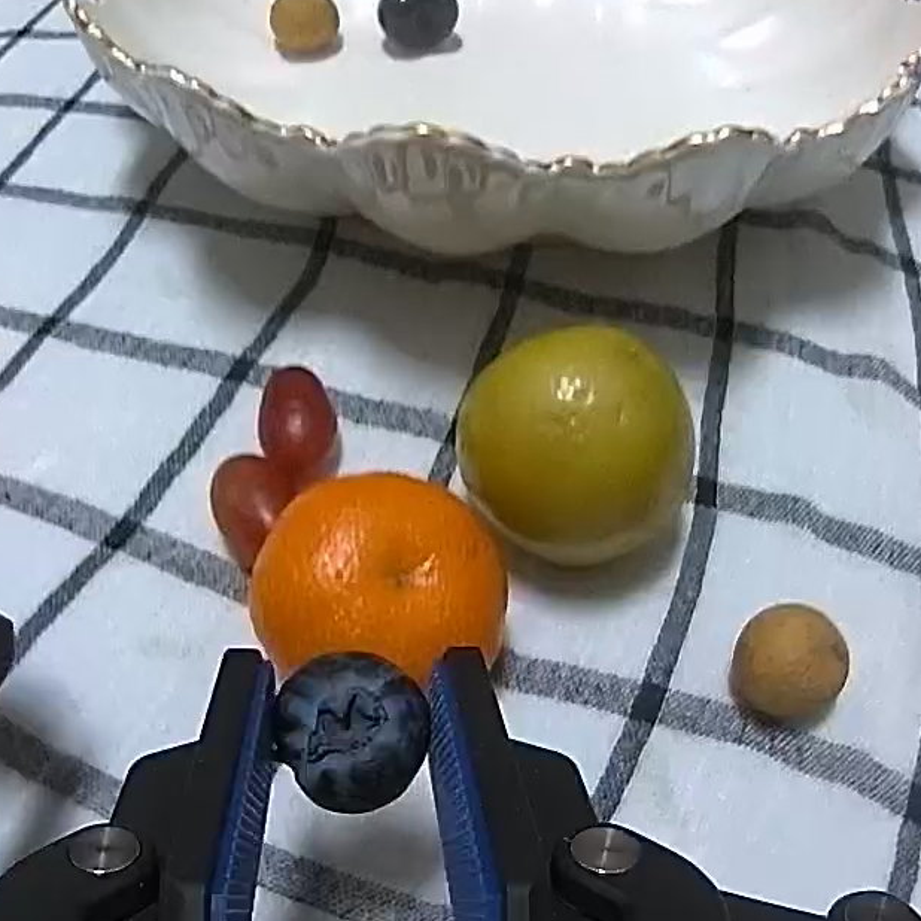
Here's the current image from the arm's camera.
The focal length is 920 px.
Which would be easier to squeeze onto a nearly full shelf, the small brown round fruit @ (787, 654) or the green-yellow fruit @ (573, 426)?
the small brown round fruit
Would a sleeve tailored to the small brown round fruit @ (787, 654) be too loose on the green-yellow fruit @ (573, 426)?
no
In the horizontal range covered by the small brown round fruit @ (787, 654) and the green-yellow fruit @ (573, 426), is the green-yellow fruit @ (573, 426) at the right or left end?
left
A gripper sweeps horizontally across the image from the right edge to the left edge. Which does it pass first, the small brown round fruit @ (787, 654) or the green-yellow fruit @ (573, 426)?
the small brown round fruit
